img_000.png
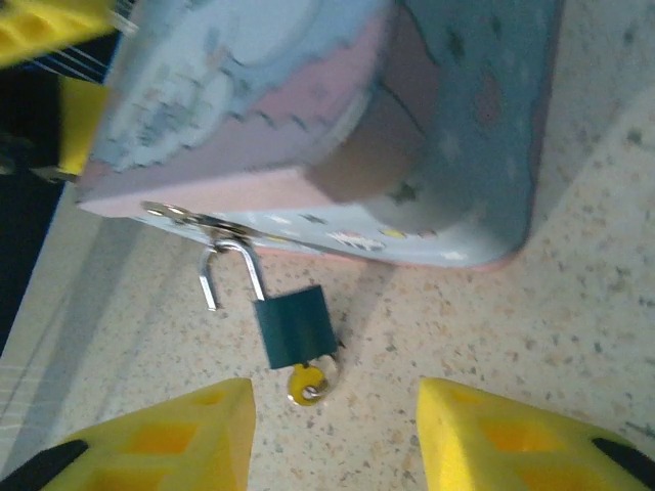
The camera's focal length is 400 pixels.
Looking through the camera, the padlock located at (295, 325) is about 13.1 cm away.
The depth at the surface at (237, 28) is 10.1 cm.
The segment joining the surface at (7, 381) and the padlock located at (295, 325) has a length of 55.2 cm.
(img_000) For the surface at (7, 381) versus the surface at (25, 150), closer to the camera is the surface at (25, 150).
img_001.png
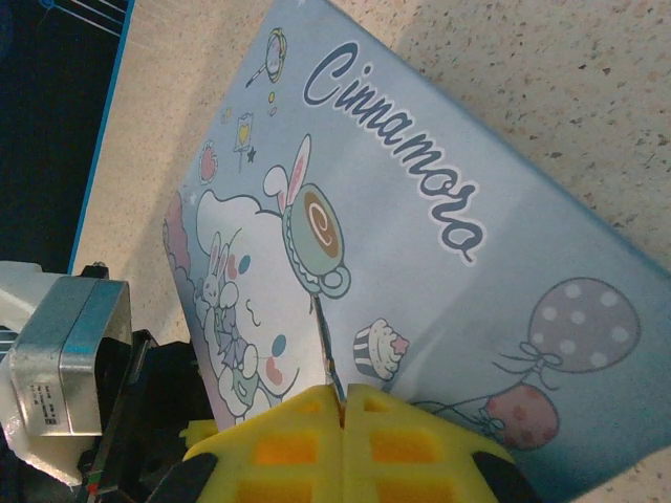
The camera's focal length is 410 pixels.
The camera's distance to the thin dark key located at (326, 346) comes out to 11.1 cm.
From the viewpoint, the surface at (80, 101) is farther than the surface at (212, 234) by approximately 47.9 cm.
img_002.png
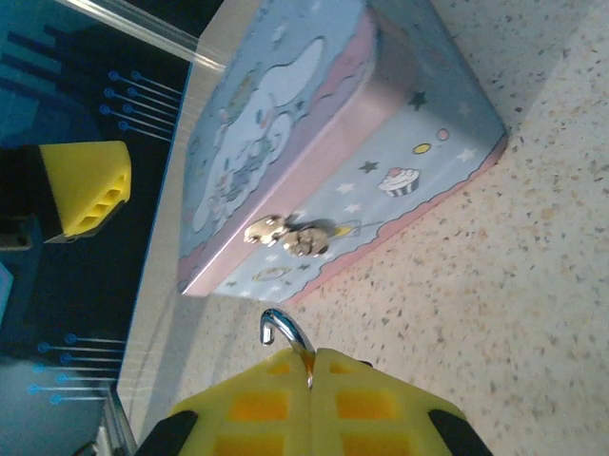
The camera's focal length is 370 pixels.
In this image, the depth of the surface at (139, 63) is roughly 77.1 cm.
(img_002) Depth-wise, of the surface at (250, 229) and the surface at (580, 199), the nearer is the surface at (580, 199).
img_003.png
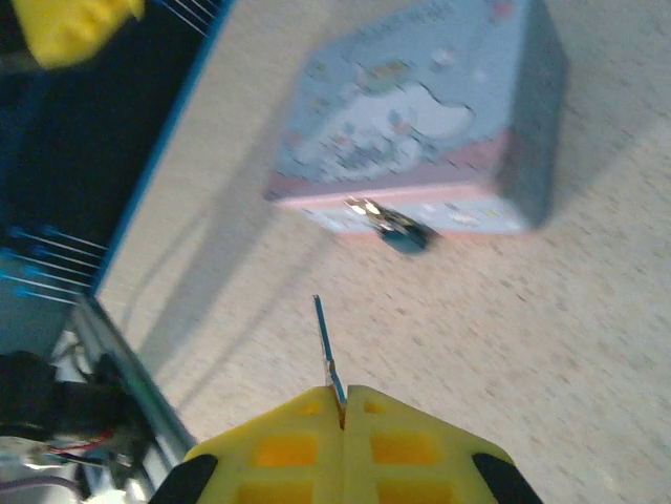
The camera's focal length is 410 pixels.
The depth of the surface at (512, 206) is 20.6 cm.
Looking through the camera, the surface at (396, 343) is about 27.2 cm away.
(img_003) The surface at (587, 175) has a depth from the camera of 22.5 cm.
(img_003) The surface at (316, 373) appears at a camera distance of 30.9 cm.
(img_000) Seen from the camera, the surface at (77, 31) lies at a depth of 15.0 cm.
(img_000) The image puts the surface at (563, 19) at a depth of 12.2 cm.
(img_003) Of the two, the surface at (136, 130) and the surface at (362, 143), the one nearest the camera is the surface at (362, 143).
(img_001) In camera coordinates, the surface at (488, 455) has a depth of 6.2 cm.
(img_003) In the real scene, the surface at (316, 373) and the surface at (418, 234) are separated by 12.9 cm, point to point.
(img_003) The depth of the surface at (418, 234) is 27.0 cm.
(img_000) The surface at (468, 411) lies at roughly 7.3 cm from the camera.
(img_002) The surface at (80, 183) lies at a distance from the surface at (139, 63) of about 67.9 cm.
